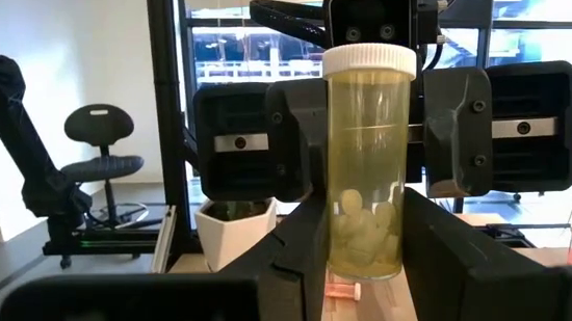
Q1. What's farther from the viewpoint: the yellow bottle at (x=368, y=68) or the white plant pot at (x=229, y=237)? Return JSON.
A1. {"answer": "white plant pot"}

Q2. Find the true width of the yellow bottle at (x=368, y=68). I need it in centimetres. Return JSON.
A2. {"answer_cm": 2.2}

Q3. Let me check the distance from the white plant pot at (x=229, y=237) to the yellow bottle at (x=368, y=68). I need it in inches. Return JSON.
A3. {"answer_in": 20.7}

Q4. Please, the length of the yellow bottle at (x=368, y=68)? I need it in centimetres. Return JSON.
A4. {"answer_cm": 6.4}

